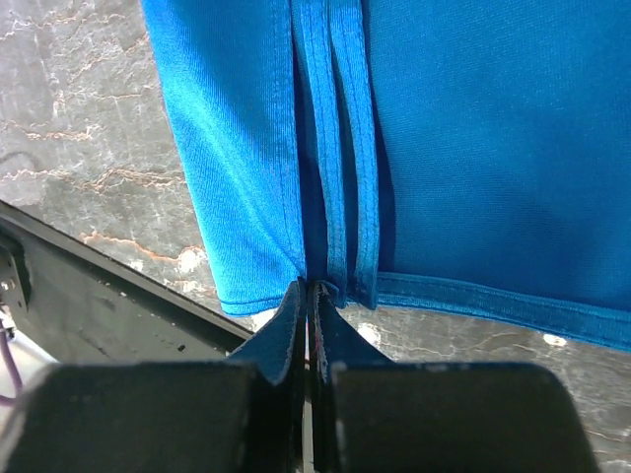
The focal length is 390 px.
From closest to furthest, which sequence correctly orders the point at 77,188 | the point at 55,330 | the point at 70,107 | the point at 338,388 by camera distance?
the point at 338,388 < the point at 70,107 < the point at 77,188 < the point at 55,330

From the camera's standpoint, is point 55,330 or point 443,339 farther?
point 55,330

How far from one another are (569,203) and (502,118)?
29 mm

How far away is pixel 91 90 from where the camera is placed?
0.652 ft

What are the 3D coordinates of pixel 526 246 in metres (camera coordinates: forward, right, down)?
(0.112, 0.062, 0.003)

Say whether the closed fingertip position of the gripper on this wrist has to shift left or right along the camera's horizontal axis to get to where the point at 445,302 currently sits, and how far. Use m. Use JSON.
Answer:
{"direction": "right", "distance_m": 0.045}

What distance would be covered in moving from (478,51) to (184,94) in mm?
98

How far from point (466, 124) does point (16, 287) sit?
374 millimetres

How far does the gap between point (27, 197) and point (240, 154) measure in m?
0.235

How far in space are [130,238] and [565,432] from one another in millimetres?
230

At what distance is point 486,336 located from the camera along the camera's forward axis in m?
0.126

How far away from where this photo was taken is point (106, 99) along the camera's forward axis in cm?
19.4

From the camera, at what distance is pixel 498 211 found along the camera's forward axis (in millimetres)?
112

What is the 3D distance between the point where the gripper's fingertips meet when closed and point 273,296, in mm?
14

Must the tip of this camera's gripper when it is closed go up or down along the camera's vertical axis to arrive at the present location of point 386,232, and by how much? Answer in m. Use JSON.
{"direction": "up", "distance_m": 0.023}

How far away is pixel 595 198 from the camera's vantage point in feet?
0.324

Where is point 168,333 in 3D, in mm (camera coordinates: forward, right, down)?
(232, -88, 58)

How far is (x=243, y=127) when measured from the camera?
0.133 meters

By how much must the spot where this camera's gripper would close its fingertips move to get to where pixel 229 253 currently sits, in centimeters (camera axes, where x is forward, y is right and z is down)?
(0.1, -3.1, -1.5)

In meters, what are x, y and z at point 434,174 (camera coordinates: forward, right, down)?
(0.119, 0.037, -0.019)

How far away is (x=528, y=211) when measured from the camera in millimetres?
108

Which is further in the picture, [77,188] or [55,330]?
[55,330]

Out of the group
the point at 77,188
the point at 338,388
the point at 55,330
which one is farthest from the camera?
the point at 55,330

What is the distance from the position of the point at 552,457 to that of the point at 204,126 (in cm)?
13.7

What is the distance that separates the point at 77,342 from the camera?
1.006 feet

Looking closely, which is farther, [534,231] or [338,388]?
[534,231]

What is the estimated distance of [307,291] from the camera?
135mm
